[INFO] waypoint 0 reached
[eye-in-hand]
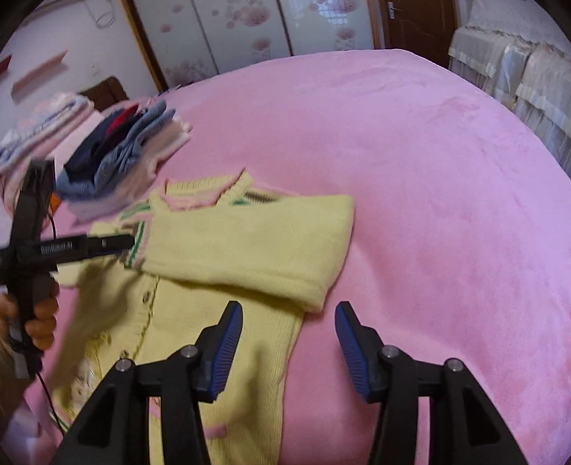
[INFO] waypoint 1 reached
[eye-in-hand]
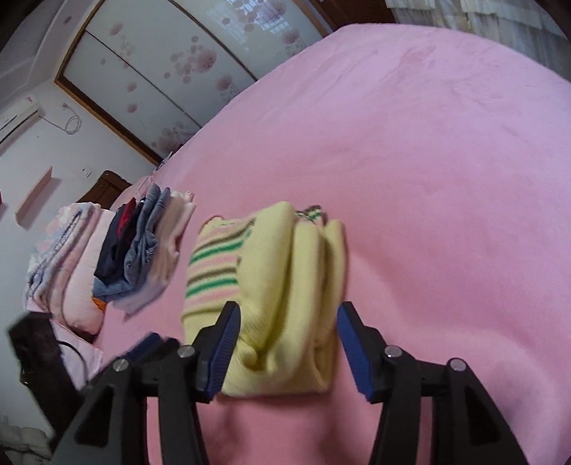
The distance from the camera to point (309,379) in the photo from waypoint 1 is 13.6cm.
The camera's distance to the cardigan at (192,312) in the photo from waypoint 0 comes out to 17.9cm.
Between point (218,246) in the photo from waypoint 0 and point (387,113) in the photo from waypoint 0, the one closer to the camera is point (218,246) in the photo from waypoint 0.
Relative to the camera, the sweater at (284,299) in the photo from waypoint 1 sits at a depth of 16.1cm.
